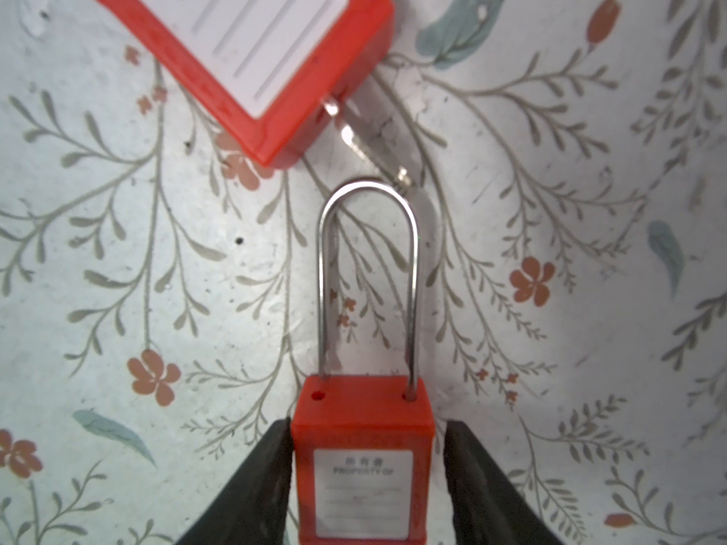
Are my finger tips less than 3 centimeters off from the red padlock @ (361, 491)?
yes
